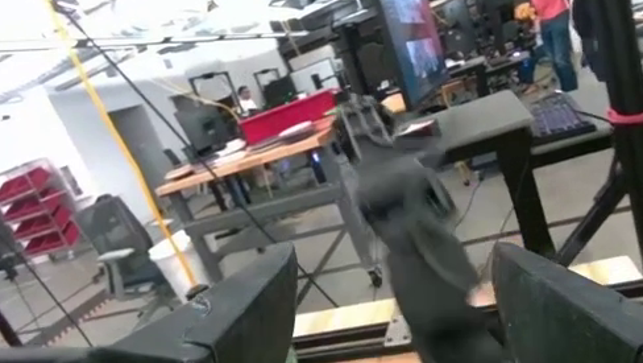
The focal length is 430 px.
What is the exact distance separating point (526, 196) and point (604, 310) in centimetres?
117.3

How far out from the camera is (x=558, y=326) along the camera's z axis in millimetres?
74

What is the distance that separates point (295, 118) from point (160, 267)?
140.8 cm

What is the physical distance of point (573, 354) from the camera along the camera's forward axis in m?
0.069

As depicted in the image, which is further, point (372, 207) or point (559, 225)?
point (559, 225)

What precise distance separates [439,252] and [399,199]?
85 mm

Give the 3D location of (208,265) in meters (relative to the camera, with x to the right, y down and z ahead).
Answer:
(-0.788, 0.598, 3.110)

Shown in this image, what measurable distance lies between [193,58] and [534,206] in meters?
5.172

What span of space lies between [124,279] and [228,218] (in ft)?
3.427

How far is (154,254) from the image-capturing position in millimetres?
3090

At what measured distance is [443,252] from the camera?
0.987 feet

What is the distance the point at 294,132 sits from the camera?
8.482 ft

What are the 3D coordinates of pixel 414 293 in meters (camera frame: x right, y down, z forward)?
(0.066, 0.079, 0.295)

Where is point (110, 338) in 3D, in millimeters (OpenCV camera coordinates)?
(-1613, 1207, 3421)

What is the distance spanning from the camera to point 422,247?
0.302 m

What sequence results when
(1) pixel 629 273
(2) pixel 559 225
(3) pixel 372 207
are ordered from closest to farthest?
1. (3) pixel 372 207
2. (1) pixel 629 273
3. (2) pixel 559 225

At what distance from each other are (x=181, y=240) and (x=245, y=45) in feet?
10.697

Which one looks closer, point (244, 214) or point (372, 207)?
point (372, 207)

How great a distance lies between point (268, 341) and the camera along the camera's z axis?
0.263ft

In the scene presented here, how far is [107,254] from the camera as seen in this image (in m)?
3.170

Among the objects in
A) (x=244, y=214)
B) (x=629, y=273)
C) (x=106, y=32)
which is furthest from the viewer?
(x=106, y=32)

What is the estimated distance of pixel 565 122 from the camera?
1.102 m

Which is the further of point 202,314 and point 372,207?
point 372,207
